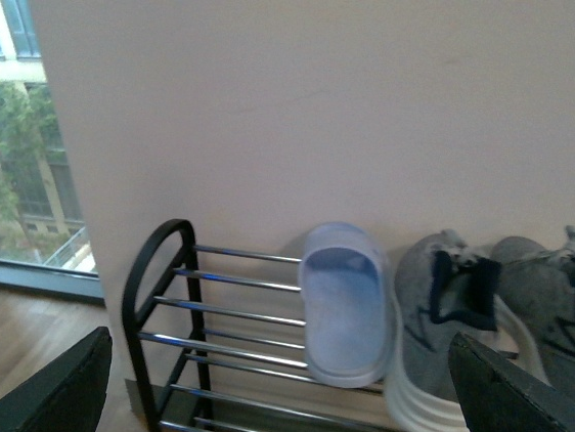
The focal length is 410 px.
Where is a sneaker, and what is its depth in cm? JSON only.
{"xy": [537, 278], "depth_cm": 34.7}
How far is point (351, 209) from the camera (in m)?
0.54
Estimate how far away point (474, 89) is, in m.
0.44
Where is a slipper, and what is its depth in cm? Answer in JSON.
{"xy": [353, 333], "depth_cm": 41.6}
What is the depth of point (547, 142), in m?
0.45
